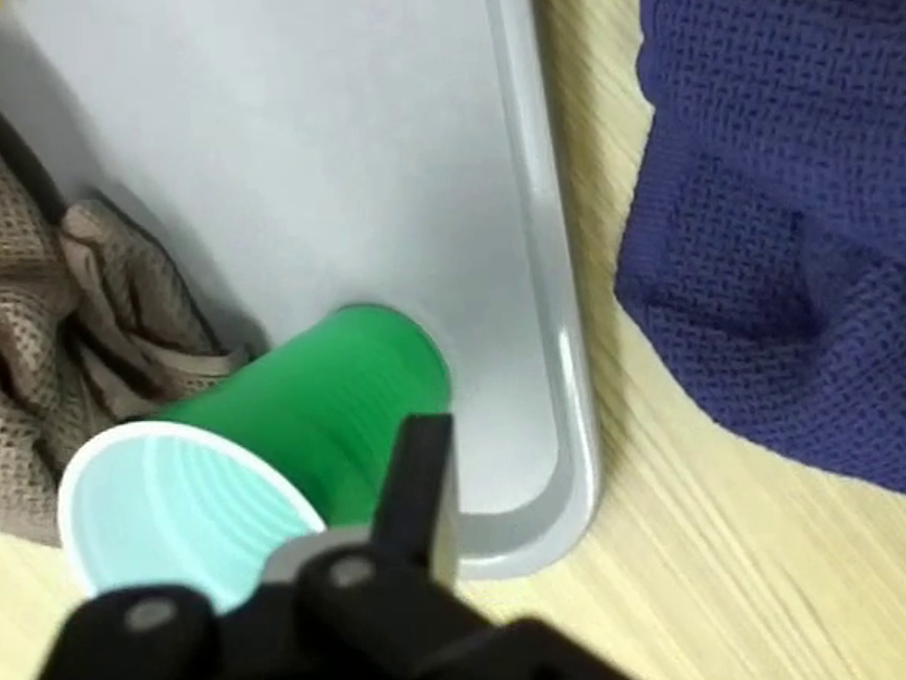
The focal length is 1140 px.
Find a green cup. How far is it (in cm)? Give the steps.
Pixel: (209, 487)
Opposite edges: (76, 567), (448, 375)
Size in the image = sqrt((448 - 76)^2 + (567 - 375)^2) = 419 px
Actual size ≈ 13.5 cm
Depth = focal length * actual size / size in the image = 1140 * 13.5 / 419 = 36.7 cm
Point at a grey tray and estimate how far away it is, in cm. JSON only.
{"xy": [251, 58], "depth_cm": 38.3}
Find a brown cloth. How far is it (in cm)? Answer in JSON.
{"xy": [10, 331], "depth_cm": 38.4}
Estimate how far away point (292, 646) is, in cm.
11.1
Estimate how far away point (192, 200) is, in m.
0.416
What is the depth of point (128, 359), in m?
0.430
